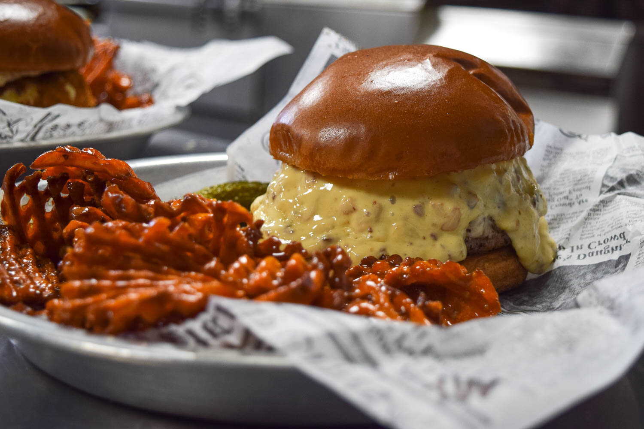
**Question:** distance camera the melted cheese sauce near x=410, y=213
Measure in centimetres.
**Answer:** It's roughly 42.5 cm from the lens.

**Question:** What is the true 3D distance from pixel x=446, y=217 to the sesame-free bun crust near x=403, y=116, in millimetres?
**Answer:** Approximately 46 mm.

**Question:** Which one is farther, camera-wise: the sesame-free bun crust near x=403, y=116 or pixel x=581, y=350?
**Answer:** The sesame-free bun crust near x=403, y=116 is further.

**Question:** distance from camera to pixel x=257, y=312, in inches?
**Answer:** Pixel x=257, y=312 sits about 12.4 in away.

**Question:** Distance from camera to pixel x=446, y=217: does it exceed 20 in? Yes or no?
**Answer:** No.

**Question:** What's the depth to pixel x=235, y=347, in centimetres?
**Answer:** Approximately 31.8 cm.

